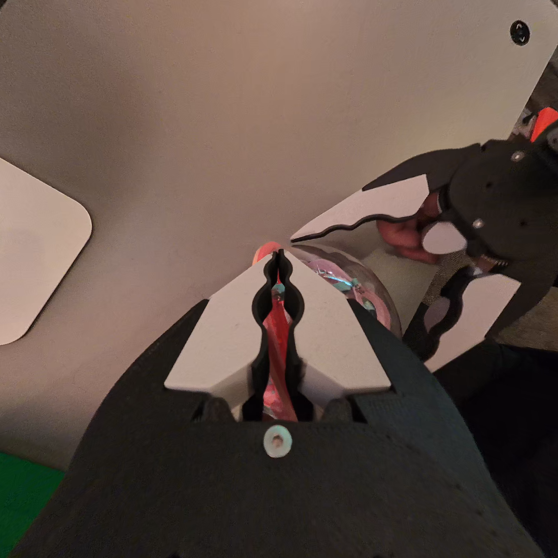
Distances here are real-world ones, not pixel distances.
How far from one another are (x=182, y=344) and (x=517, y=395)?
0.45m

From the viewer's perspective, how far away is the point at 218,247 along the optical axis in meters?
0.28

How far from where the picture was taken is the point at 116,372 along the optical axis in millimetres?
259

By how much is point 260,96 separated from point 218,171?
0.10 metres

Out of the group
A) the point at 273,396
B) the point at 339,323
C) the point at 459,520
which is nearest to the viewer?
the point at 459,520

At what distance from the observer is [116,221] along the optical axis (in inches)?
10.10

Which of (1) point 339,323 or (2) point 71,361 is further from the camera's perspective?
(2) point 71,361

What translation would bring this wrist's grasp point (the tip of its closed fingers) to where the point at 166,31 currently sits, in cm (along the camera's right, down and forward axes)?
(-12.6, -26.2, 11.0)

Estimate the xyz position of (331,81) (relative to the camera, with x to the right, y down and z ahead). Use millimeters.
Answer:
(66, -250, 296)

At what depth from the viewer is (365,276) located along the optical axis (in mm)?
189

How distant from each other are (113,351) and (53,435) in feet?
0.34

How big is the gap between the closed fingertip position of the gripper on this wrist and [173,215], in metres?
0.18

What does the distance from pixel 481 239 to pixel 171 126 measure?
31.2cm

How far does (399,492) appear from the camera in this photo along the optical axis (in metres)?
0.04

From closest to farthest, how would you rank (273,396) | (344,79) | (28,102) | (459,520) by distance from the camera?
1. (459,520)
2. (273,396)
3. (28,102)
4. (344,79)

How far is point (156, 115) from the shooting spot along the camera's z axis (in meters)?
0.26

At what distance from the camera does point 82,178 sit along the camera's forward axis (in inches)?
9.84

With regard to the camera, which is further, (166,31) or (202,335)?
(166,31)

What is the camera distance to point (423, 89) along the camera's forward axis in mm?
319

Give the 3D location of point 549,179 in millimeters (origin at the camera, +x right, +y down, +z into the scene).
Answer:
(156, -58, 135)

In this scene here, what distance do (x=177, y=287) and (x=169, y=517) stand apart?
0.823ft

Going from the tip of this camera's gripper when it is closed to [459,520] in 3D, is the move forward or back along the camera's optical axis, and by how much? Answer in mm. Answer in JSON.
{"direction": "back", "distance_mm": 112}

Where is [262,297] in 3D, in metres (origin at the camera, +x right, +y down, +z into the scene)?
(-0.007, 0.008, 0.101)

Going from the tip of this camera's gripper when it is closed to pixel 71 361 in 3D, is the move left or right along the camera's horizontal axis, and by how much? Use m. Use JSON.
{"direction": "left", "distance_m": 0.223}

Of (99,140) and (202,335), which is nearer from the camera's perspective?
(202,335)

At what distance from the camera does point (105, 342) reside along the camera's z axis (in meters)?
0.26

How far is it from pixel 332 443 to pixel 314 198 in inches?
11.16
